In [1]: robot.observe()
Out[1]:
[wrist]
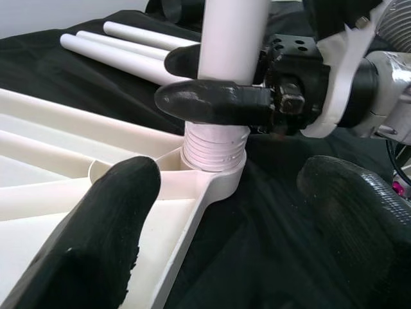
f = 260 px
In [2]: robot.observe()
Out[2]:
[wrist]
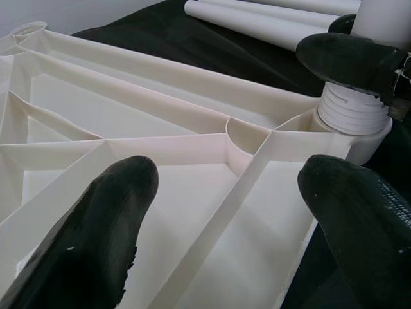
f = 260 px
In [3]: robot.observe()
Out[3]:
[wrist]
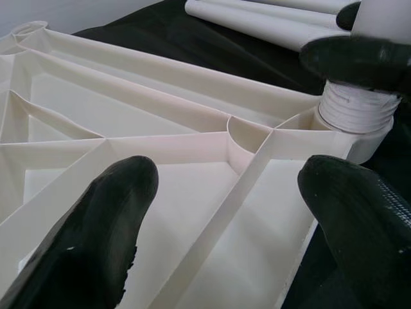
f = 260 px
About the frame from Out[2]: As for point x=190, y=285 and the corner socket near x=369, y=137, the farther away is the corner socket near x=369, y=137.
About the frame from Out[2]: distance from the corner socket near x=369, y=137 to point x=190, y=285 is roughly 162mm
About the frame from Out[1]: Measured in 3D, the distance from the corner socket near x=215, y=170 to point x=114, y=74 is 254mm.
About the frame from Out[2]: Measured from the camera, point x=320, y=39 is 158mm away.
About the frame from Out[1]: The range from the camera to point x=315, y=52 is 154mm.
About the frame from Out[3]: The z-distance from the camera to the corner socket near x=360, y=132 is 193mm.
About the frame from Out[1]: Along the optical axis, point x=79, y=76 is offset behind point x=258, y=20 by 222mm.
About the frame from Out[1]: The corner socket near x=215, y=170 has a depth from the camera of 210mm.
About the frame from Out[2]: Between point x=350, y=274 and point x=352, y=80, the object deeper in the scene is point x=352, y=80.
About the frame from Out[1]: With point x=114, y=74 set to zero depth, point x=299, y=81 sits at -221mm.
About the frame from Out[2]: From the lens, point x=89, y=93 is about 319mm away.
